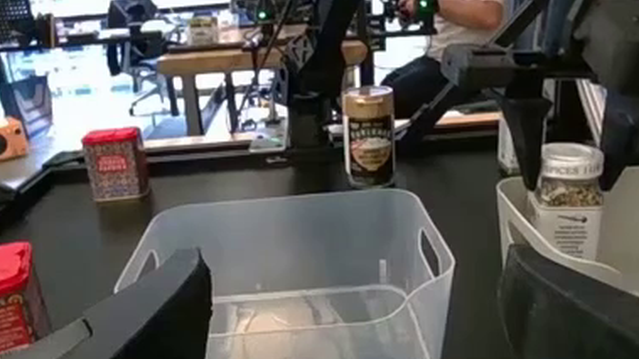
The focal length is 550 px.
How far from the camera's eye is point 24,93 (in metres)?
3.057

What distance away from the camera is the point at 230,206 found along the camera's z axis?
427mm

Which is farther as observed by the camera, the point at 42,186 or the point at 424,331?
the point at 42,186

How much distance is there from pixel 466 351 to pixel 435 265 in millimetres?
78

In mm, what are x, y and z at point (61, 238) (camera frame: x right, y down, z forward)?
(-282, 65, 585)

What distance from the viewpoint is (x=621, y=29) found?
0.289 metres

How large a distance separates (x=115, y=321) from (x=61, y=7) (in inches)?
152.04

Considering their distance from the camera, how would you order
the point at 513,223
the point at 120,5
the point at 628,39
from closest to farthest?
the point at 628,39
the point at 513,223
the point at 120,5

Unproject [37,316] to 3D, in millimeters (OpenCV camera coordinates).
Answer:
(-192, 93, 364)

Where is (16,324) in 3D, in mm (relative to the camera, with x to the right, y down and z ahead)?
(-194, 93, 340)

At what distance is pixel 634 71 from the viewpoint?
0.946 ft

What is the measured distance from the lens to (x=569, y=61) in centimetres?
33.5

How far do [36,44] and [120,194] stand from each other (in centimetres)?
257.0

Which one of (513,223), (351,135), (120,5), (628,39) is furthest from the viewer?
(120,5)

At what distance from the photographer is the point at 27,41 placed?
9.149 feet

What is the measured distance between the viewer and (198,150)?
80.6 centimetres

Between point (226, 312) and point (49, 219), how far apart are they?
330 mm

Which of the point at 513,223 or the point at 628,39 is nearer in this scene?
the point at 628,39

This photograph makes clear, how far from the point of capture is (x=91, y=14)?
3441 millimetres

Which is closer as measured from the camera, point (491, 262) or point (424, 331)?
point (424, 331)

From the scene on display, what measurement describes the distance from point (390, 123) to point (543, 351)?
583 mm

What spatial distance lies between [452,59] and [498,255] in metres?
0.220

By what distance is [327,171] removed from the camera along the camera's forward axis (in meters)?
0.713
